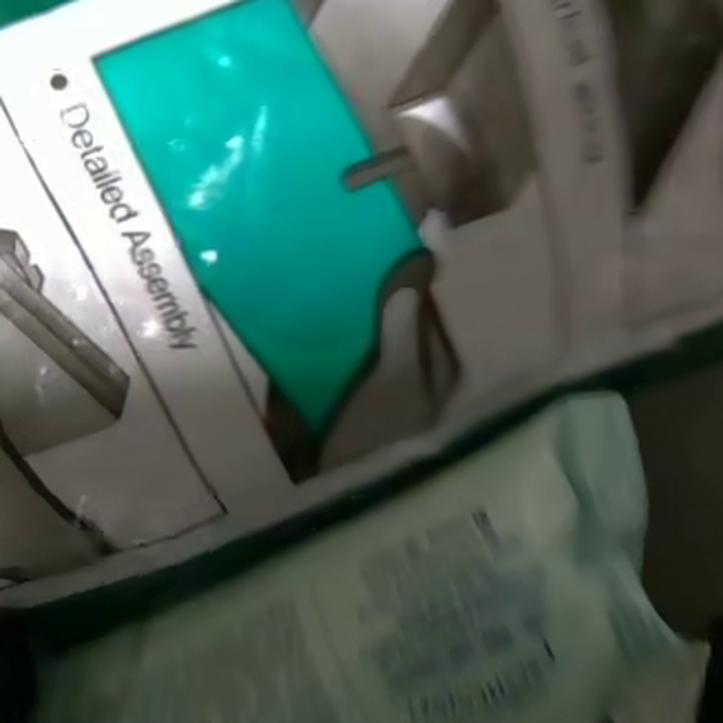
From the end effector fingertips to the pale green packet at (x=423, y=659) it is 1.3 cm.
